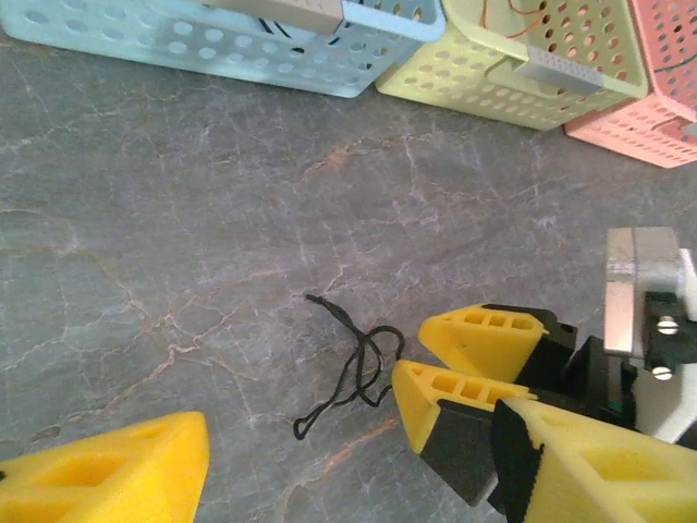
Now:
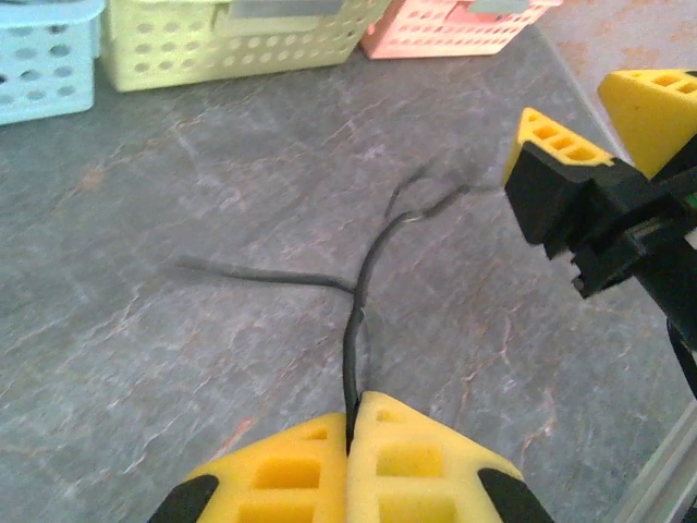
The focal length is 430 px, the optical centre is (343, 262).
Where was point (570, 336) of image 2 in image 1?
hidden
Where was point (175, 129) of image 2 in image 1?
[406, 139]
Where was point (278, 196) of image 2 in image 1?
[465, 230]
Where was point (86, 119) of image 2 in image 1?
[345, 105]
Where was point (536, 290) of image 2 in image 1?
hidden
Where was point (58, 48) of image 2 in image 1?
[380, 50]
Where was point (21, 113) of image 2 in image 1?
[309, 85]
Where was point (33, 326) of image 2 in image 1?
[263, 267]
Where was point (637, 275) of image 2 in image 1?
moved
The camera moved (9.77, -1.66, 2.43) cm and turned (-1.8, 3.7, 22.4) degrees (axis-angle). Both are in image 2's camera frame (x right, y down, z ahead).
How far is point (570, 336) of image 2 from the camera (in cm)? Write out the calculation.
Same point in image 1: hidden, so can't triangulate
Estimated depth: about 37.2 cm
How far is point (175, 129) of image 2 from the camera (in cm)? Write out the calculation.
Same point in image 1: (406, 139)
Lens distortion: small
With the camera's turn undone = (406, 139) rotated by (1.8, -3.7, -22.4) degrees = (325, 116)
Disparity in x = 325 - 175 = 150 px
Pixels from centre = 325 - 343 = -18 px
Depth = (focal length * move right - pixels from centre * move ahead) / disparity = (430 * 9.77 - (-18) * 2.43) / 150 = (4201.1 - (-43.74)) / 150 = 4244.84 / 150 = 28.3 cm
